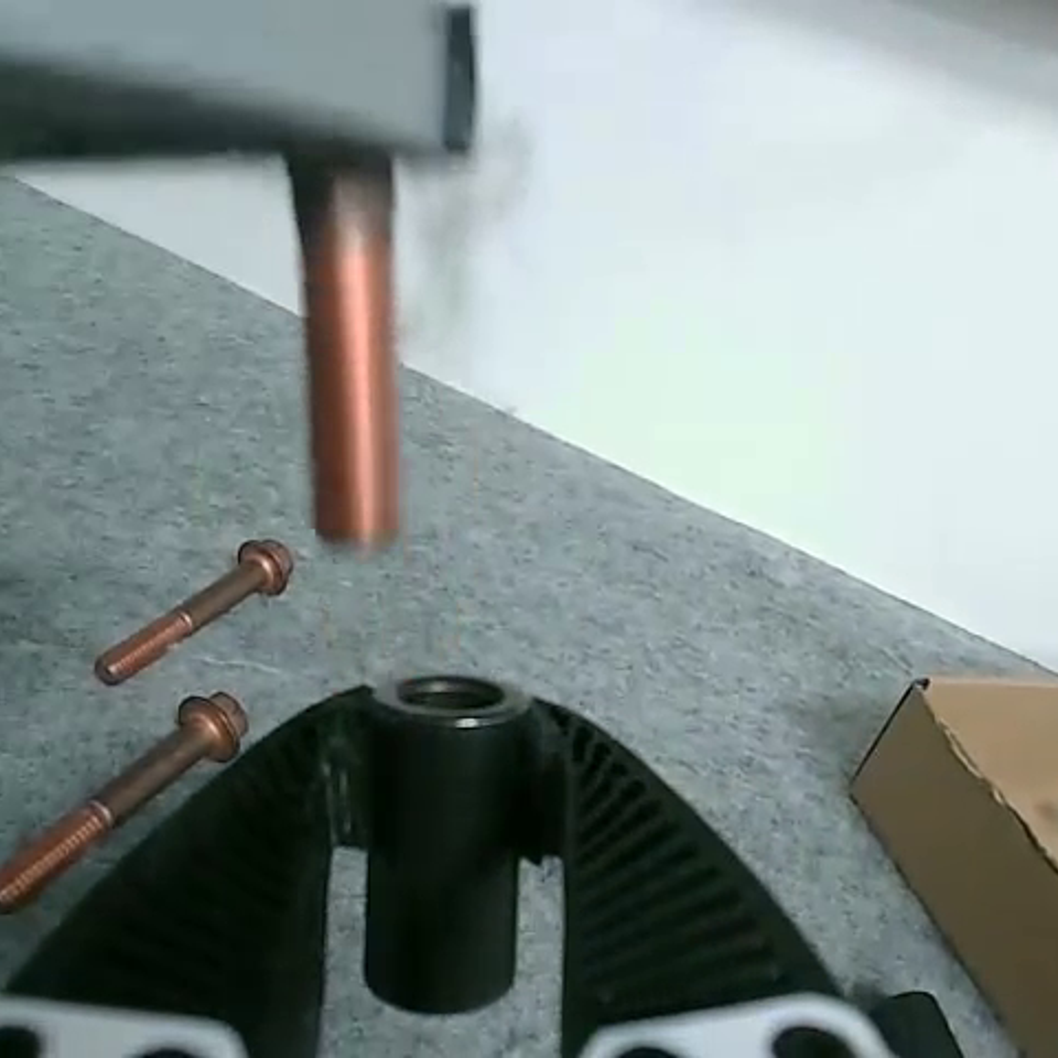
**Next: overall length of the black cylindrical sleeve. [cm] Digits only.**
3.9

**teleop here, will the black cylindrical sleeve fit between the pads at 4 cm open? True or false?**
True.

